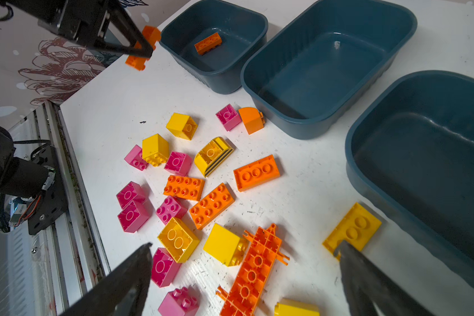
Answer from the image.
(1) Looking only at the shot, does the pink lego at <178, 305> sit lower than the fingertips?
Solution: Yes.
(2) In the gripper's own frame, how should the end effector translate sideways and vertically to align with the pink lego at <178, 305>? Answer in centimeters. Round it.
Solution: You'd move 7 centimeters to the left and 16 centimeters down.
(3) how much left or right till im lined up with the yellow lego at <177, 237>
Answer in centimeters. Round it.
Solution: Best guess: 9 centimeters to the left.
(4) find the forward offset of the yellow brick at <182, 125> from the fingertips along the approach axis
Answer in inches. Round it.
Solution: Approx. 10 inches.
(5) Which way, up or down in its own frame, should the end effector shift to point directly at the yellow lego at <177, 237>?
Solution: The gripper should go down.
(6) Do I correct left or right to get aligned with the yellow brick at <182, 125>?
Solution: Confirmed: left.
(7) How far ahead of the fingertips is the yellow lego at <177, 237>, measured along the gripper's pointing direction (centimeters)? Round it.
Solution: That'd be 12 centimeters.
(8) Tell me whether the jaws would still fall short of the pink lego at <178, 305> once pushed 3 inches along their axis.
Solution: no
